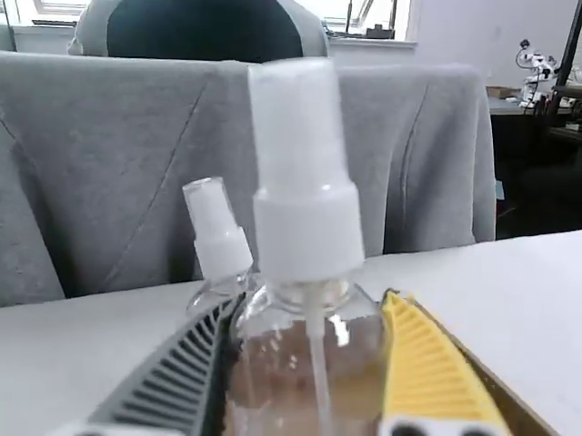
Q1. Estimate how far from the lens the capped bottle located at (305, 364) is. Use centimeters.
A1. 10.1

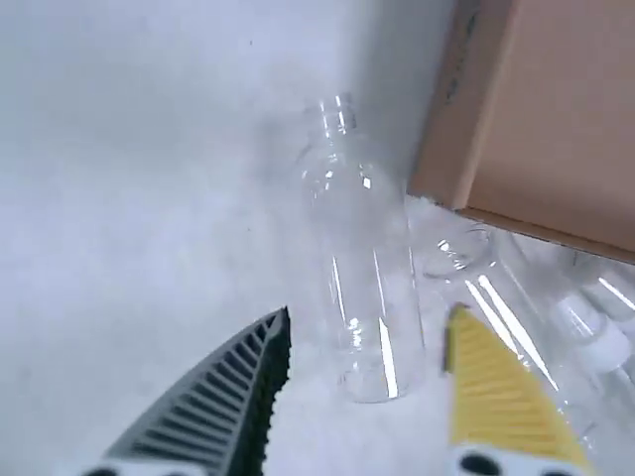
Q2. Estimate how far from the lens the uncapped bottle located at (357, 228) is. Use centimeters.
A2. 19.2

